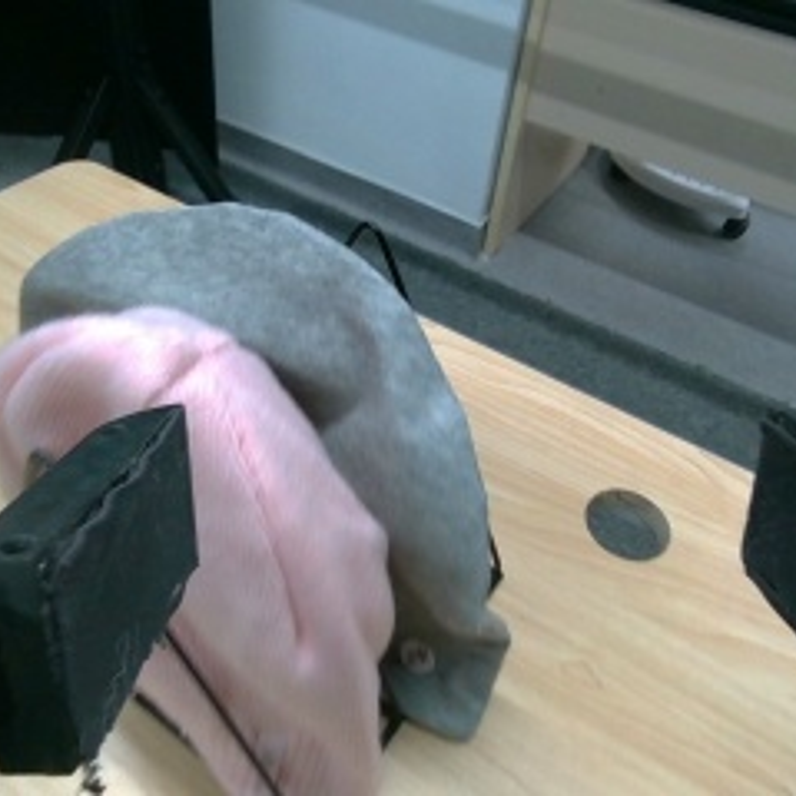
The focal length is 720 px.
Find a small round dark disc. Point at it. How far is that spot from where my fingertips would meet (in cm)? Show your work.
Where the fingertips would meet: at (463, 439), depth ≈ 11.2 cm
Small round dark disc: at (631, 529), depth ≈ 41.7 cm
Ahead = object depth - fingertip depth = 41.7 - 11.2 = 30.5 cm
Right of the fingertips ≈ 12.1 cm
Down from the fingertips ≈ 7.0 cm
Straight-line distance = sqrt(ahead^2 + right^2 + down^2) = sqrt(30.5^2 + 12.1^2 + 7.0^2) = 33.6 cm
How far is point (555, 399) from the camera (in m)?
0.48
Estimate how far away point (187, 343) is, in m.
0.18
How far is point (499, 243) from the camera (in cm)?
162.0
